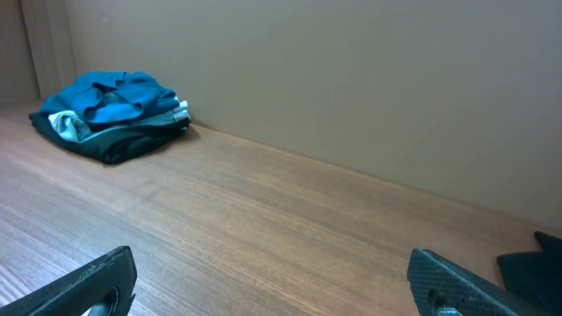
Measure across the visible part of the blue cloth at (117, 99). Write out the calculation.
True size ≈ 26.8 cm
Edge pixels: (47, 99), (176, 99)
Size in pixels = 176 - 47 = 129 px
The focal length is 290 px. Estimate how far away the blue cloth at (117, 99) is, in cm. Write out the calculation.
Distance from the camera = focal length · true size / size in pixels = 290 · 26.8 / 129 = 60.2 cm
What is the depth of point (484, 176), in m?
0.526
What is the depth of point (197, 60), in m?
0.706
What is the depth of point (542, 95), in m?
0.452
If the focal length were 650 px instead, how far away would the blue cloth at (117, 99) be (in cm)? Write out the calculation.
Distance from the camera = focal length · true size / size in pixels = 650 · 26.8 / 129 = 135.0 cm
